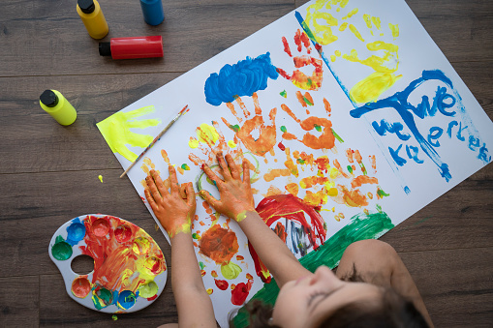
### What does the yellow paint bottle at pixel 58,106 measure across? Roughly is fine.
The yellow paint bottle at pixel 58,106: about 4 cm.

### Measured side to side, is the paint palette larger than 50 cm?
No.

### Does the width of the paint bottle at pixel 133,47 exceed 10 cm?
No.

